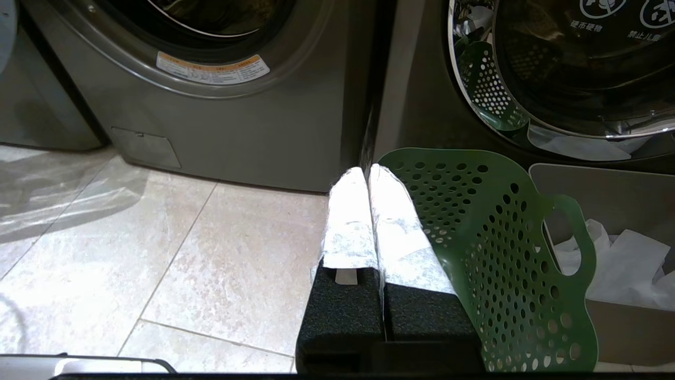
between pixel column 135, row 129 and the grey bin seen at column 623, row 195 which is further from camera Answer: Pixel column 135, row 129.
Which sits in front relative to the camera, pixel column 46, row 89 or the basket seen at column 501, row 238? Answer: The basket seen at column 501, row 238.
Pixel column 111, row 347 is how far from the camera? Answer: About 26.5 inches.
dist the grey bin seen at column 623, row 195 to the basket seen at column 501, row 238? Answer: About 9.9 inches.
Is pixel column 115, row 202 more than 20 inches from where the picture was taken? True or false? Answer: True.
What is the distance between the camera and pixel column 89, row 348? Answer: About 26.4 inches.
How far is pixel column 46, row 89 to pixel column 532, row 74? Answer: About 42.2 inches.
